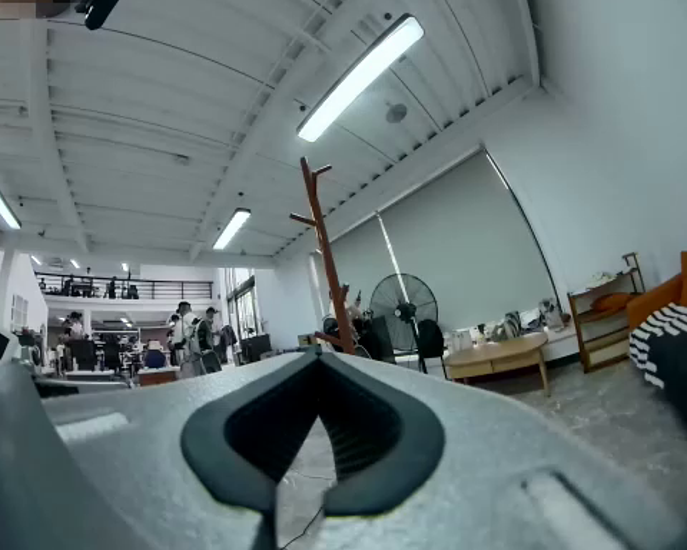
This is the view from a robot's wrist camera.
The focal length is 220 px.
The z-distance from the camera to the spot at pixel (487, 121) is 1.96 m.
The z-distance from the camera to the spot at pixel (176, 156) is 1.60 m.
The z-distance from the camera to the spot at pixel (354, 312) is 2.90 m.
The z-distance from the camera to the spot at pixel (143, 206) is 2.07 m.
The z-distance from the camera to the spot at pixel (259, 238) is 3.86 m.
The z-distance from the camera to the spot at pixel (289, 145) is 1.96 m.
From where the picture was taken, the spot at pixel (289, 113) is about 1.59 m away.
The straight-line distance between the spot at pixel (289, 145) and the spot at pixel (176, 156) is 1.19 m.
